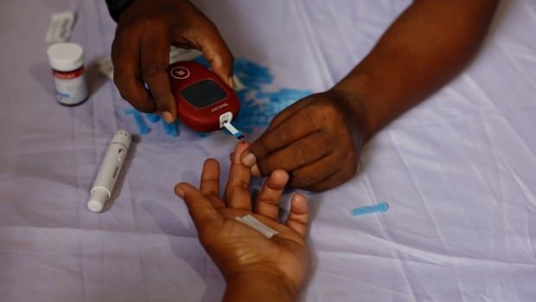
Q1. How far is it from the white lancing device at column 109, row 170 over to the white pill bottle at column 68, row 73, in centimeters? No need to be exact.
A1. 13 cm.

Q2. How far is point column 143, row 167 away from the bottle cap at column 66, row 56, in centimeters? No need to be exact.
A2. 15 cm.

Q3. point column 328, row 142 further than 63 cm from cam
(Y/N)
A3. Y.

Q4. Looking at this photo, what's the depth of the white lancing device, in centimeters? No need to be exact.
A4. 87 cm.

